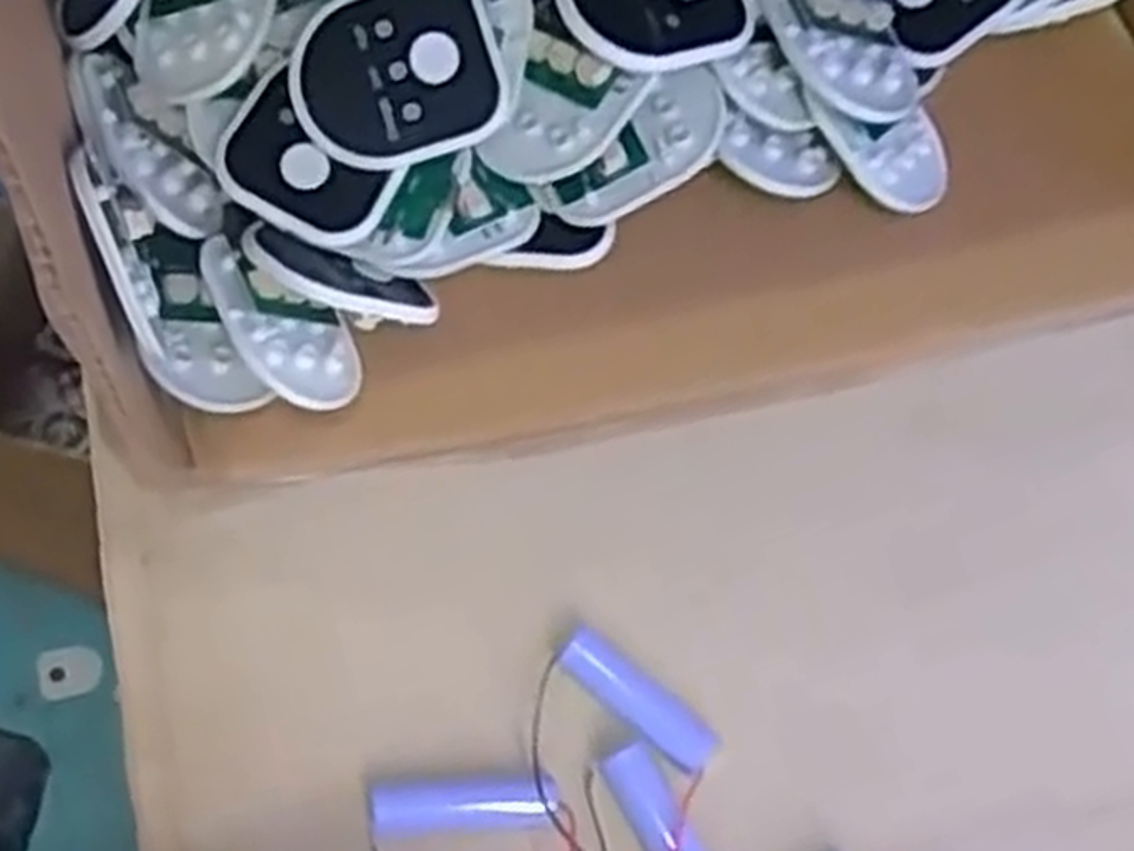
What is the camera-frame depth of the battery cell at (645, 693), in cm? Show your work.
Edge pixels: (563, 641), (712, 762)
True span across the view ≈ 5.3 cm
Apparent span = √((712 − 563)² + (762 − 641)²) = 192 px
Focal length ≈ 1340 px
Depth = focal length × true span / apparent span = 1340 × 5.3 / 192 = 37.0 cm
